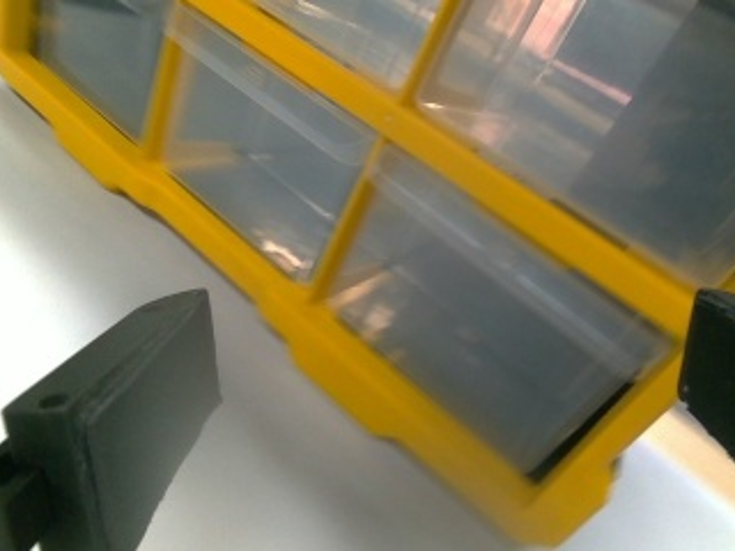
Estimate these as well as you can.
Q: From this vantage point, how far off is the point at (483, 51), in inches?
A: ~6.3 inches
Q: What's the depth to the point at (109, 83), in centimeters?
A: ~27.6 centimeters
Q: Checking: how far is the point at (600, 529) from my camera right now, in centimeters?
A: ~21.4 centimeters
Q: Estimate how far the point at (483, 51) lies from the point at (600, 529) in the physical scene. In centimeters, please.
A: ~20.5 centimeters
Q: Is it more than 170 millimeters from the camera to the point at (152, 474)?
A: no
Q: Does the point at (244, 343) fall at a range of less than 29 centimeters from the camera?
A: yes
